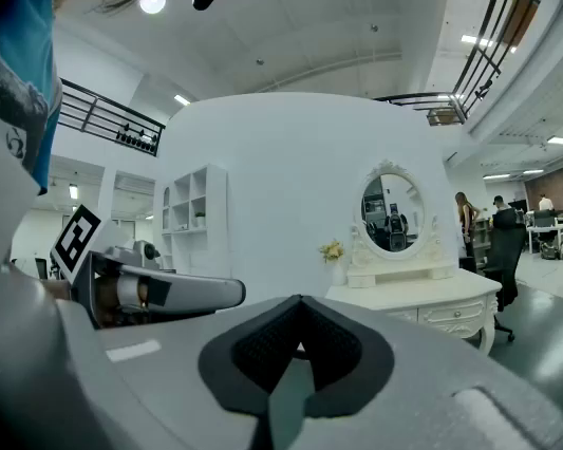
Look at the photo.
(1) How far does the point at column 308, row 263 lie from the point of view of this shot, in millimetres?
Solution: 1203 millimetres
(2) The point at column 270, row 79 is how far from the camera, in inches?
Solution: 157.5 inches
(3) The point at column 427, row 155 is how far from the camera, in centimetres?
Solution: 82.0 centimetres
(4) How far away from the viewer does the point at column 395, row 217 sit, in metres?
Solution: 0.951 metres
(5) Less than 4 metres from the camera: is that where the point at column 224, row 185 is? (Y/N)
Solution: Y
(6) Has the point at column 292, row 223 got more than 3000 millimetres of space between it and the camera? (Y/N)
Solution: N
